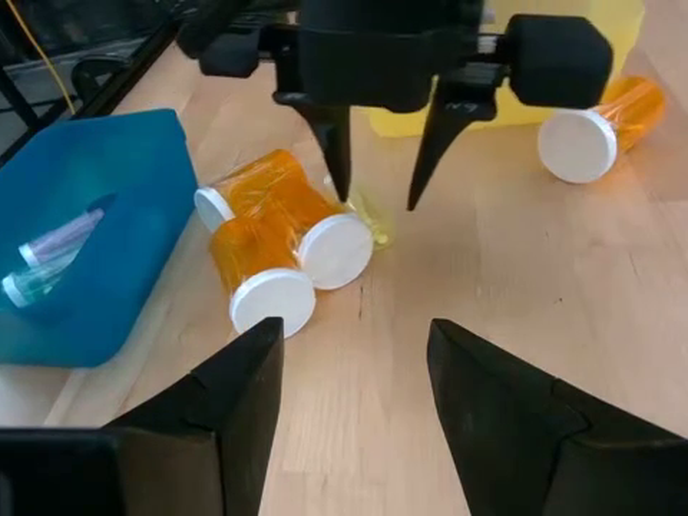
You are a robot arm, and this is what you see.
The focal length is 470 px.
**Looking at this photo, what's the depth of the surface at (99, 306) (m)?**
Maybe 0.249 m.

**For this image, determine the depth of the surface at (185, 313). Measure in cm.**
28.3 cm from the camera.

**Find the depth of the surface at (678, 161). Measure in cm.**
29.5 cm, roughly.

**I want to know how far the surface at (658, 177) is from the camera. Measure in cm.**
The camera is 28.9 cm from the surface at (658, 177).

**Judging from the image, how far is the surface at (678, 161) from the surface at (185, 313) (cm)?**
Around 31.8 cm.

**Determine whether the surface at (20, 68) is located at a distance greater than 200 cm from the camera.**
yes

